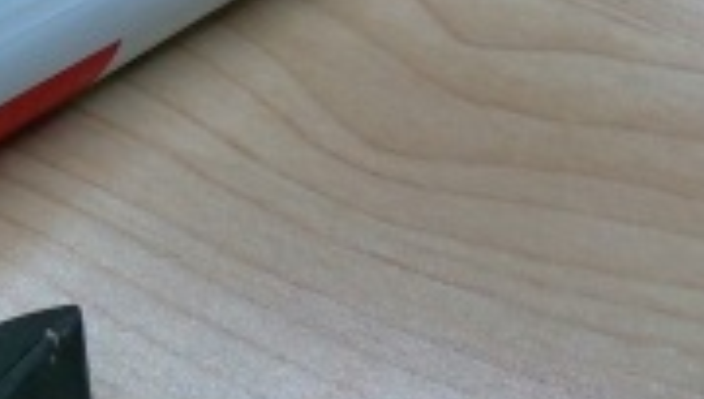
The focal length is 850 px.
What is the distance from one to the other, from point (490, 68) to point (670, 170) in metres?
0.031

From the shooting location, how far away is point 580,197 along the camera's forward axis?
120 mm

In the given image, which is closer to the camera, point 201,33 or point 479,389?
point 479,389

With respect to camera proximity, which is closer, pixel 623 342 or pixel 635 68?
pixel 623 342

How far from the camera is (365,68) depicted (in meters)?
0.135

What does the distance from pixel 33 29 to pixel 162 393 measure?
0.050 meters

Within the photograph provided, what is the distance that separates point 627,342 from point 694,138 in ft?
0.118

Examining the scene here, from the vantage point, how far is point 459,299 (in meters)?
0.112

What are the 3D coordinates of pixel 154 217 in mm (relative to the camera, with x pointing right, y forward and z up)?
(-28, 121, -3)

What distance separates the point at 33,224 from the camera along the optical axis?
0.397 feet

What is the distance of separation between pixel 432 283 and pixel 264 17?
5.5 centimetres

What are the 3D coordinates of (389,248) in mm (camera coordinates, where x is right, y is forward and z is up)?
(5, 117, -7)

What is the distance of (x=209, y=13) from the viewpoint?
0.143m

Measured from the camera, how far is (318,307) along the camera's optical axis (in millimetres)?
112

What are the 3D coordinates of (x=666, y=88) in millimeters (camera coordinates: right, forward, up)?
(48, 131, 17)

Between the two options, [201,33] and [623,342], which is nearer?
[623,342]

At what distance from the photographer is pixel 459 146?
0.126 m

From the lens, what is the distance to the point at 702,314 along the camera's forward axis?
4.30 inches

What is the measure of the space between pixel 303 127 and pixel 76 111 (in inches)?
1.37

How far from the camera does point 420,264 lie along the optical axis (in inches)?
4.54
